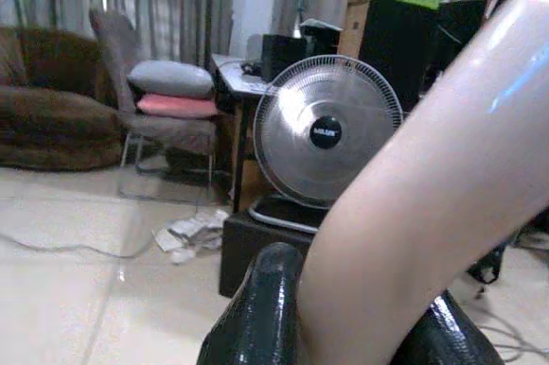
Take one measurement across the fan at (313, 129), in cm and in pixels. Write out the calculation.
Real size ≈ 41.8 cm
Opposite edges: (270, 180), (368, 65)
Size in pixels = sqrt((368 - 270)^2 + (180 - 65)^2) = 151 px
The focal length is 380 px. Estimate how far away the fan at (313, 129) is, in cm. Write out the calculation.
Distance from the camera = focal length * real size / size in pixels = 380 * 41.8 / 151 = 105.2 cm
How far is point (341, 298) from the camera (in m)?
0.061
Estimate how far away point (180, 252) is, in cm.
142.0
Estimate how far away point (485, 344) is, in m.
0.062
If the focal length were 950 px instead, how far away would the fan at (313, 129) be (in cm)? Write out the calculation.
Distance from the camera = focal length * real size / size in pixels = 950 * 41.8 / 151 = 263.0 cm
